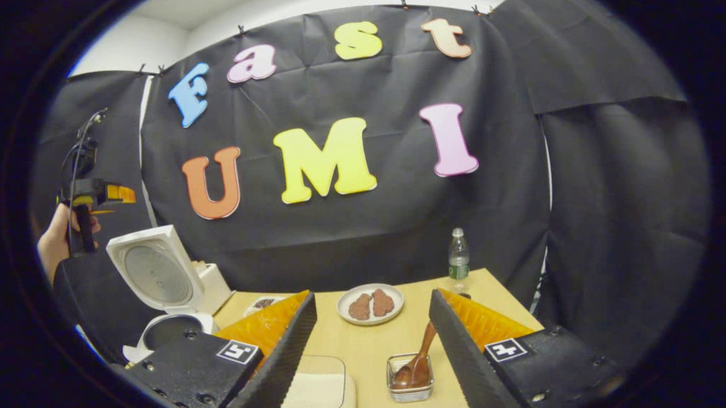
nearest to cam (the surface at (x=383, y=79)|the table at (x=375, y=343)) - The table at (x=375, y=343).
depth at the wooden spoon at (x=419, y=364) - 10.9 in.
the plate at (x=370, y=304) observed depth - 24.5 in.
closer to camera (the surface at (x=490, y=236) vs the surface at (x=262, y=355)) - The surface at (x=262, y=355).
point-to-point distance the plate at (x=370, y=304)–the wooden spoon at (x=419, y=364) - 13.9 in.
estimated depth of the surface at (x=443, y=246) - 31.6 in.
